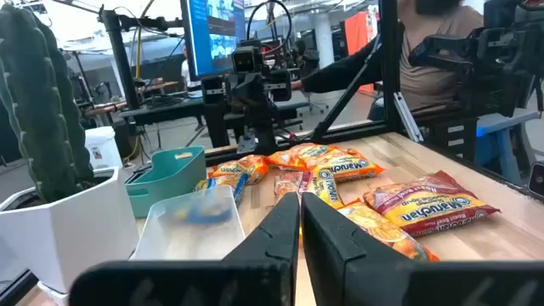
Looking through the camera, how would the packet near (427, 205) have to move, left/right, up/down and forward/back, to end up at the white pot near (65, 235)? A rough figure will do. 44 centimeters left, 2 centimeters down, 6 centimeters back.
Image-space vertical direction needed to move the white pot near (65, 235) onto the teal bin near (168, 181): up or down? Up.
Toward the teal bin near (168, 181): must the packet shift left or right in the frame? Left.
